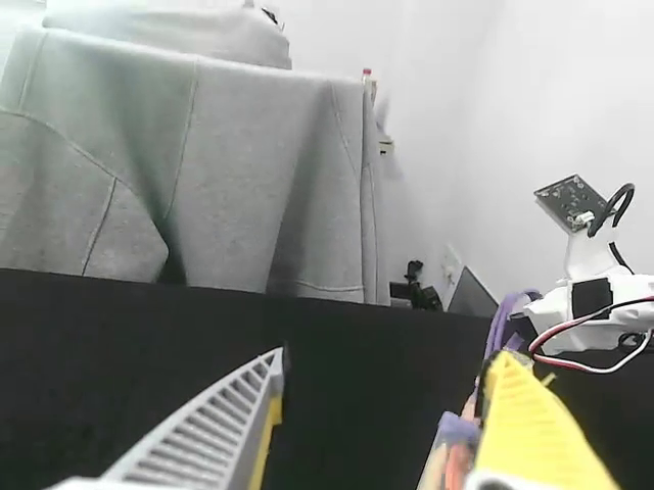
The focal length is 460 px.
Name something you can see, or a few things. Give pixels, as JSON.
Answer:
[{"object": "pouch", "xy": [450, 444]}, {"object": "grey curtain", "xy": [185, 174]}]

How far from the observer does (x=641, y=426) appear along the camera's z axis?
409 mm

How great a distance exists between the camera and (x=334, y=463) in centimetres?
35.3

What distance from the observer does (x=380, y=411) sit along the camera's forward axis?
1.333 feet

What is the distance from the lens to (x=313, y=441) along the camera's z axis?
370mm

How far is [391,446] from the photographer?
374 millimetres

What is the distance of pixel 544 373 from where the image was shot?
18.31 inches

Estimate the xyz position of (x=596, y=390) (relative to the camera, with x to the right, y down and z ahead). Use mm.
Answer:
(260, 138, 447)

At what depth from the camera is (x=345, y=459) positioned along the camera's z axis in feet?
1.177

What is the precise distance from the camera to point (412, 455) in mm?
368
